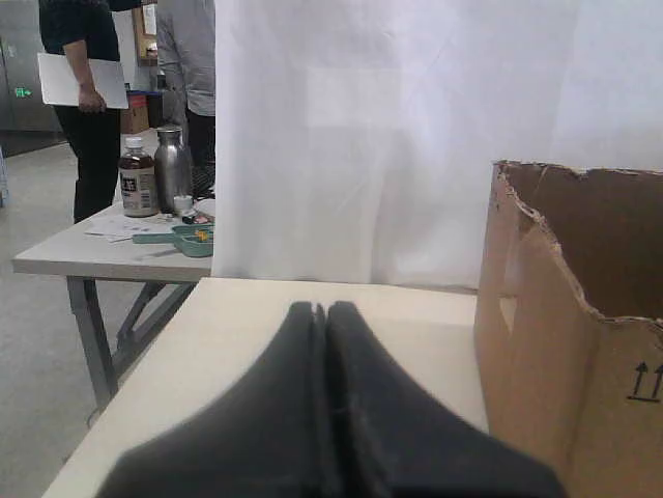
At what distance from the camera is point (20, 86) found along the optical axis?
13.532 feet

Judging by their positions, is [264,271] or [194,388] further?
[264,271]

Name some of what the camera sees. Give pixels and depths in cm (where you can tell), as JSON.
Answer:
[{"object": "wide cardboard box", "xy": [581, 343], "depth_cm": 24.2}, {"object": "side table", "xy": [103, 254], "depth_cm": 83.2}, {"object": "person", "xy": [84, 94]}]

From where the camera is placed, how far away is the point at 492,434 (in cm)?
43.9

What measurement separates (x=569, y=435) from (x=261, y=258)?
51.7 centimetres

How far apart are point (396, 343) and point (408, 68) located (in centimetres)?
33.1

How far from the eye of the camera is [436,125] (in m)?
0.650

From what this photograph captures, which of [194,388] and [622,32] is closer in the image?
[194,388]

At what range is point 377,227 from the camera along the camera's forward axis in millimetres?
699

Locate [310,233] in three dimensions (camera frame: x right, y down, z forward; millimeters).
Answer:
(-27, 11, 707)

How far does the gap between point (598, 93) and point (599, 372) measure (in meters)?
0.494

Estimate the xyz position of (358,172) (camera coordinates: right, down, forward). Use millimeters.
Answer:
(39, -70, 673)

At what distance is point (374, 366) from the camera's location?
3.41 inches

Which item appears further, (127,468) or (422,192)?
(422,192)

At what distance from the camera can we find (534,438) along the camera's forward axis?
31.2 centimetres

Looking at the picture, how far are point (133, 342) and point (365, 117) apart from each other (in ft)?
2.362

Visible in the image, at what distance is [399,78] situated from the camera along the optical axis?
2.081ft

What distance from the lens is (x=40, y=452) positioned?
1193 millimetres
